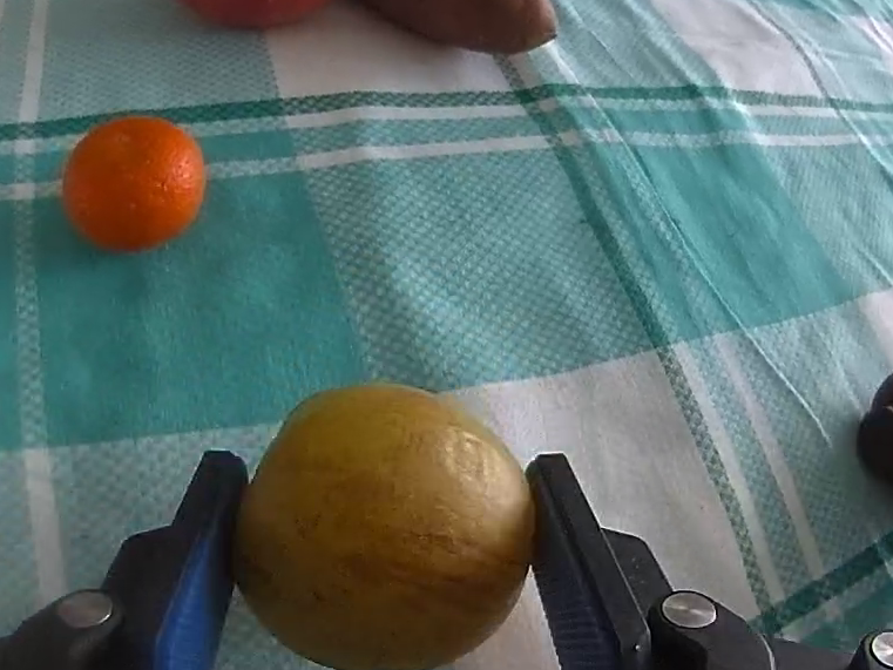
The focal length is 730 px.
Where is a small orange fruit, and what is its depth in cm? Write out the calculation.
Position in the image: (132, 171)
Edge pixels: (133, 116), (133, 251)
Size in the image = 251 - 116 = 135 px
True size ≈ 3.1 cm
Depth = focal length * true size / size in the image = 730 * 3.1 / 135 = 16.8 cm
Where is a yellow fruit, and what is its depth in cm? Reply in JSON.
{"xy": [386, 521], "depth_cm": 9.2}
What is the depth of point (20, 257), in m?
0.16
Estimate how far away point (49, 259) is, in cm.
16.4
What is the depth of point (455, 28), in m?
0.22
